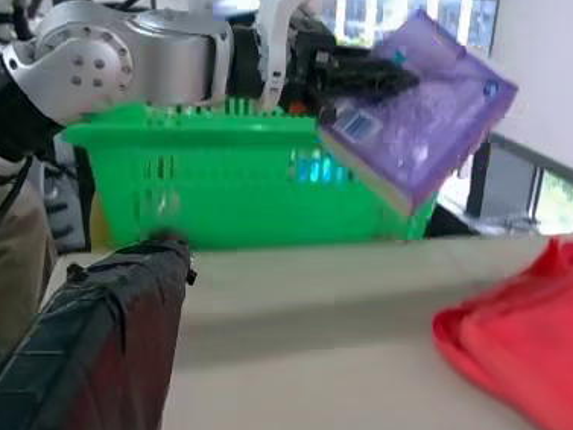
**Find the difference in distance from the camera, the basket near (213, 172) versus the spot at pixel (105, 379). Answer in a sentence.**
From the viewpoint, the basket near (213, 172) is farther than the spot at pixel (105, 379) by approximately 20.7 inches.

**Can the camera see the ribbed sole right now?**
No.

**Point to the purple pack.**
(424, 107)

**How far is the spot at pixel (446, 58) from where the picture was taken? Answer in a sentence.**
The distance between the camera and the spot at pixel (446, 58) comes out to 16.8 inches.

